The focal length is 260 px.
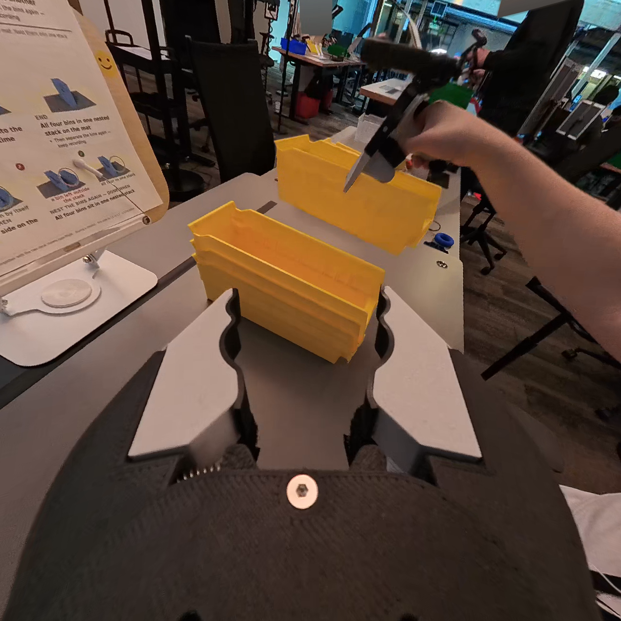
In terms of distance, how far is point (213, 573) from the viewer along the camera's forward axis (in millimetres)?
41

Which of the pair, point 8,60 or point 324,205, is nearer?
point 8,60

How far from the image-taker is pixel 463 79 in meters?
1.580

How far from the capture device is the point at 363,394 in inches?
16.74

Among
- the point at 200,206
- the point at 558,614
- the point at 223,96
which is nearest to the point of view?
the point at 558,614

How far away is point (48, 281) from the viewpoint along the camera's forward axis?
0.427 m

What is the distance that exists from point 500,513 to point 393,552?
24mm

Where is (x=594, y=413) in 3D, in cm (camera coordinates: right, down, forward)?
(158.8, 57.7, 145.4)

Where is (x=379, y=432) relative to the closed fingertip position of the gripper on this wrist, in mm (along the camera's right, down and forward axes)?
(19, 47, -82)

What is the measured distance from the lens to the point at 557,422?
1361 mm

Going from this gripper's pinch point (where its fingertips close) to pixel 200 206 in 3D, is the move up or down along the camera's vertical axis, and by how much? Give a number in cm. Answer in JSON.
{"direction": "up", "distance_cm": 26.0}

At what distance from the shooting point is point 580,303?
0.293m

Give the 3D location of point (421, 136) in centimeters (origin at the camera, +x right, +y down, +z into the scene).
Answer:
(14.7, -22.9, 34.4)

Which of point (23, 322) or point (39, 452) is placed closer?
point (39, 452)

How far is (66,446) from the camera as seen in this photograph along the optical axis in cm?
29.9

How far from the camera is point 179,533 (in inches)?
1.77

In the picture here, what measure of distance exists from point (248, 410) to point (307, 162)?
0.447 meters

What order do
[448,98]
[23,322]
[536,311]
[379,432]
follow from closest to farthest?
[379,432] < [23,322] < [448,98] < [536,311]

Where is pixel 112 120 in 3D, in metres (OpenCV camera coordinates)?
(-0.255, -0.244, 0.335)

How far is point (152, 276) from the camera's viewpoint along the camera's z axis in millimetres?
488

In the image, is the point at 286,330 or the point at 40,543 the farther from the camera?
the point at 286,330

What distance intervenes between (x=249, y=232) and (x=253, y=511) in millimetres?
454

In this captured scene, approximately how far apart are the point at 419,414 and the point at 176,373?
72mm

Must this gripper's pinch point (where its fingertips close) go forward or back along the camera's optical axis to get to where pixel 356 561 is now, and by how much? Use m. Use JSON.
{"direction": "back", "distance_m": 0.111}

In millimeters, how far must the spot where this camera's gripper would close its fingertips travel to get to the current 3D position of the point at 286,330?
292

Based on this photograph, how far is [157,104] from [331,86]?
11.774 feet

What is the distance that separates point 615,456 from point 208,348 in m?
2.107
